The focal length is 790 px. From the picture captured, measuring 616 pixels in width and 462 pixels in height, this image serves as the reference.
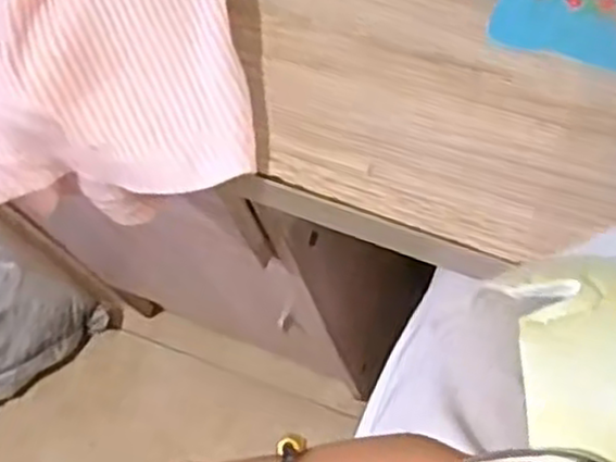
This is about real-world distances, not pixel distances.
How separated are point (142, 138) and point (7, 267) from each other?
30.42 inches

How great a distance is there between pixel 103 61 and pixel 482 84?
0.132 m

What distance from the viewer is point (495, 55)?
0.293m

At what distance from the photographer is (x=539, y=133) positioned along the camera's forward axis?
0.279 metres

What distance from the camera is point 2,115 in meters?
0.299

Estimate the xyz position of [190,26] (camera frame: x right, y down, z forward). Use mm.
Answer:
(-38, -71, 294)

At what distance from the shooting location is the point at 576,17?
11.56 inches

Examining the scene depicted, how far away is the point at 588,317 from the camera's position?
0.120 metres

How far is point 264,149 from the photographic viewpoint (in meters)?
0.287

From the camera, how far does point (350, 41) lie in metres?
0.301

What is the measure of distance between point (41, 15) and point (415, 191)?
0.455ft

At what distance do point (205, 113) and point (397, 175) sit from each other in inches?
2.70

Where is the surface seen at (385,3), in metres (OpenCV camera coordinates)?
(0.032, -0.087, 0.307)

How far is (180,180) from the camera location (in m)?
0.292

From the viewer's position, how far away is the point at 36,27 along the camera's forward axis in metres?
0.292

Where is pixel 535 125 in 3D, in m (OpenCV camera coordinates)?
(0.084, -0.039, 0.280)
